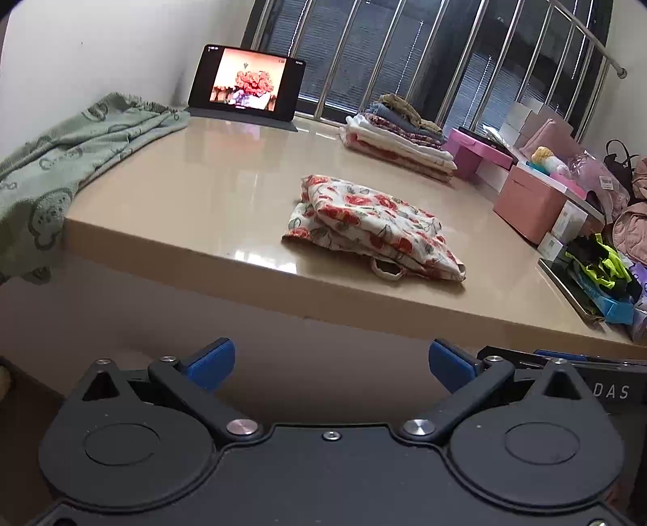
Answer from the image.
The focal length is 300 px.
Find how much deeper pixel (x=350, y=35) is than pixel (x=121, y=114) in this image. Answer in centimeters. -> 40.3 centimeters
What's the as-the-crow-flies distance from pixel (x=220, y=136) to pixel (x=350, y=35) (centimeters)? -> 64.6 centimeters
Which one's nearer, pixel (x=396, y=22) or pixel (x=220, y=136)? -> pixel (x=220, y=136)
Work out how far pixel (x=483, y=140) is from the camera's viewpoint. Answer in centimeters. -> 75.4 centimeters
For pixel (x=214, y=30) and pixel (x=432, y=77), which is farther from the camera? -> pixel (x=432, y=77)
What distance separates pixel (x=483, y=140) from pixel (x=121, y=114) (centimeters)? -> 89.5 centimeters
